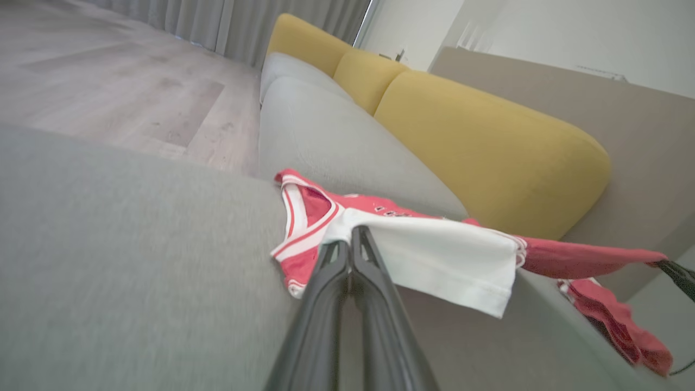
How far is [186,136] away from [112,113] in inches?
10.79

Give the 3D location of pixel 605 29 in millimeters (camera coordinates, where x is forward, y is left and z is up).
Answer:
(1100, -1147, 793)

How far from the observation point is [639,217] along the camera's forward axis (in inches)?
27.70

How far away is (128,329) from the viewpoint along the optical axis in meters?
0.14

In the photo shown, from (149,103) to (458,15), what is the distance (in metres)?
1.81

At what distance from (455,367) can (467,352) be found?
27 millimetres

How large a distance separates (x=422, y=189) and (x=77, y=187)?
0.65 metres

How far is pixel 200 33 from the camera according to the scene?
2786 millimetres

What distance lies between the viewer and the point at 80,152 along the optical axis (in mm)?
244

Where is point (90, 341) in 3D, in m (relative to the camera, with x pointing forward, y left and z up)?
(0.126, 0.129, -0.068)

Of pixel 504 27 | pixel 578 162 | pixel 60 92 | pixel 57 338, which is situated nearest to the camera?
pixel 57 338

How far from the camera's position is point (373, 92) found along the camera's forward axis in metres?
1.66

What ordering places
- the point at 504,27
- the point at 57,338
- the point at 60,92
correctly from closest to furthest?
the point at 57,338, the point at 60,92, the point at 504,27

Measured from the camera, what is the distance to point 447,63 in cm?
161.9

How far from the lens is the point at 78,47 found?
1387 mm

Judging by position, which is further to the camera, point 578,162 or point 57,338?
point 578,162

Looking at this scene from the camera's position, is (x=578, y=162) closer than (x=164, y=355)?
No

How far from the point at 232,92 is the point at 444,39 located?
4.926 ft

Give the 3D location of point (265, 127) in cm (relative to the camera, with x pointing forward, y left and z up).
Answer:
(98.9, 30.8, 29.8)

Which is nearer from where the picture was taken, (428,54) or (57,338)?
(57,338)

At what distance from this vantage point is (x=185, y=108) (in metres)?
1.33

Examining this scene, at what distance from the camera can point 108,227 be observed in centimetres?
18.4

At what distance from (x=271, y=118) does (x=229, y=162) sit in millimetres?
299
